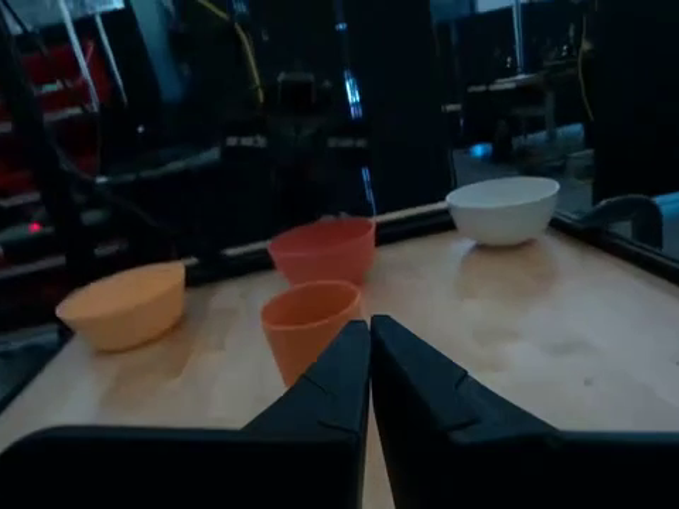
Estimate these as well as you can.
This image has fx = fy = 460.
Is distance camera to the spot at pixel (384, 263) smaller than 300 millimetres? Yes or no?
no
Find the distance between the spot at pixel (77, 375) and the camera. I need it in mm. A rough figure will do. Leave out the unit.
537
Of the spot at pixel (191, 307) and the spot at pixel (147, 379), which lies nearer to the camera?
spot at pixel (147, 379)
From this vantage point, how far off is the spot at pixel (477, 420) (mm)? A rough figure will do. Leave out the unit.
61
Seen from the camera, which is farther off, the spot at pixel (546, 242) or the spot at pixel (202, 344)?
spot at pixel (546, 242)
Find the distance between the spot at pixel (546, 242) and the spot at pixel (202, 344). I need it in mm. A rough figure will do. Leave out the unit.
552
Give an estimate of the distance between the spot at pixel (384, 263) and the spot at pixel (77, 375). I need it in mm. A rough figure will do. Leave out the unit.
473
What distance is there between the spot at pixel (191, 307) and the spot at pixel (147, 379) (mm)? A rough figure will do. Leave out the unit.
204
